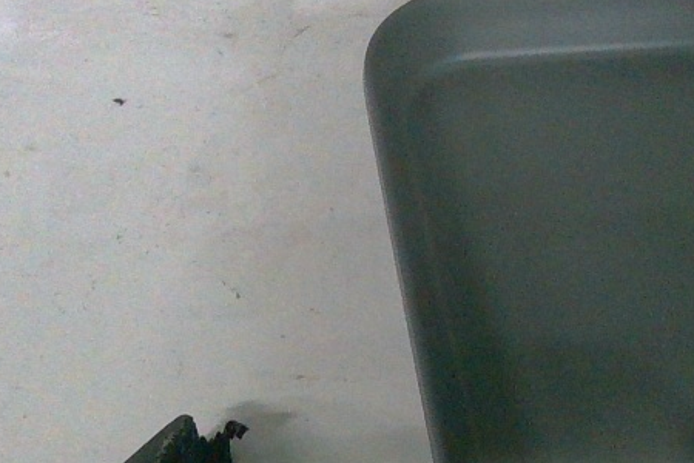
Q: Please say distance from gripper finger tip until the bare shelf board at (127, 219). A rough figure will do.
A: ~8 centimeters
